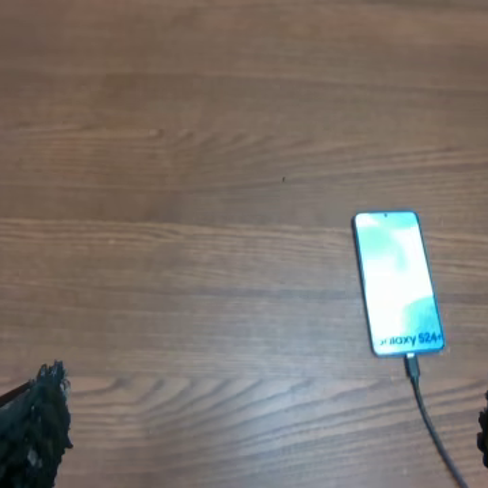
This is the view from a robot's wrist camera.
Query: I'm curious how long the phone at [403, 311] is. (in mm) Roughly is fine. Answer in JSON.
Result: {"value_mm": 154}
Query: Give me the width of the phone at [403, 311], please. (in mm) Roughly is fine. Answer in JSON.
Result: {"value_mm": 75}
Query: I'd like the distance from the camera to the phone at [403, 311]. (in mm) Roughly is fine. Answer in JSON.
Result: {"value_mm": 458}
